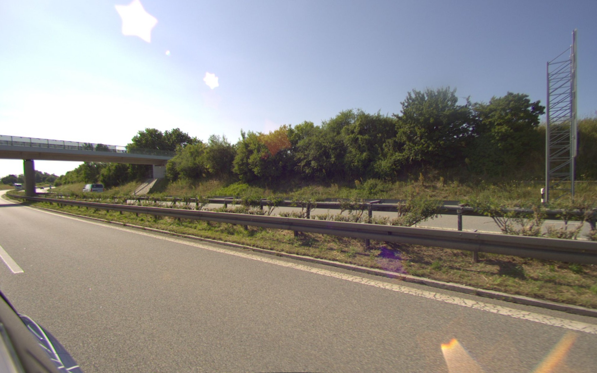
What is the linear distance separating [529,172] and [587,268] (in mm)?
18445

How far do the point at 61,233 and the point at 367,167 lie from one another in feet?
70.8

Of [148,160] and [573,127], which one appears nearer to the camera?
[573,127]

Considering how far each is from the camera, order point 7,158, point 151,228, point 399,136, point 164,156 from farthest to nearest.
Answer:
point 164,156 → point 7,158 → point 399,136 → point 151,228

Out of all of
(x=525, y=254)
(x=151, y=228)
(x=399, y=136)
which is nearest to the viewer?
(x=525, y=254)

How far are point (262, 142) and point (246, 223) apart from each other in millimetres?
26896

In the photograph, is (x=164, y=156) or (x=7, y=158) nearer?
(x=7, y=158)

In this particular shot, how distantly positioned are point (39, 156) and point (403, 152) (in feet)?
147

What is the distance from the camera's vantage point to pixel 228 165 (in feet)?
135

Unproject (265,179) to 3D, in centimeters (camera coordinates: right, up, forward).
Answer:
(-330, 66, 3584)

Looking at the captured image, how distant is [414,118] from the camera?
77.6 ft

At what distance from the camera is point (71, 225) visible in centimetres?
1340

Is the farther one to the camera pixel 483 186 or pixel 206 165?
pixel 206 165

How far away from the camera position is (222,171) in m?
45.1

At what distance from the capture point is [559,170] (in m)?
18.5

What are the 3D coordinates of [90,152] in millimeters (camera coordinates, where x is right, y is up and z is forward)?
(-29996, 4740, 45811)

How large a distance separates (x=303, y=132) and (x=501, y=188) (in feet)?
61.6

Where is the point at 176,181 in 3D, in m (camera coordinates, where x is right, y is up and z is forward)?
(-19.21, 0.57, 50.72)

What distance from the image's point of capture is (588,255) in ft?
13.0

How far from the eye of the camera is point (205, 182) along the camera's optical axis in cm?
4463

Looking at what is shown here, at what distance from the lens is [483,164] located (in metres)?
21.1

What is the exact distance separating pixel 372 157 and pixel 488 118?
877cm

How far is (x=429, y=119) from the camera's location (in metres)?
22.7
